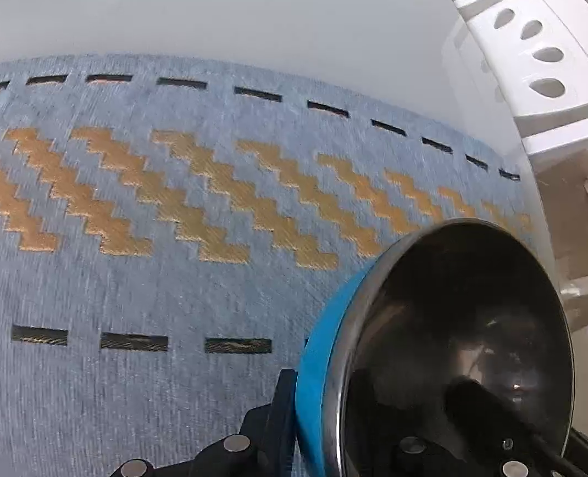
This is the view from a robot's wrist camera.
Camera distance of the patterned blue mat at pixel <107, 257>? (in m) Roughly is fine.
0.12 m
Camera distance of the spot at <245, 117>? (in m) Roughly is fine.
0.16 m
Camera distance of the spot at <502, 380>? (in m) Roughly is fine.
0.12 m
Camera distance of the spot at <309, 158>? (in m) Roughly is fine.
0.16 m
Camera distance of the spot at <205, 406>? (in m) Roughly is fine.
0.11 m
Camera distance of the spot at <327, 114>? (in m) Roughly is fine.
0.18 m
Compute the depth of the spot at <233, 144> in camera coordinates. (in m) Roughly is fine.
0.15 m
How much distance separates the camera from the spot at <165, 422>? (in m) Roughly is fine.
0.10 m
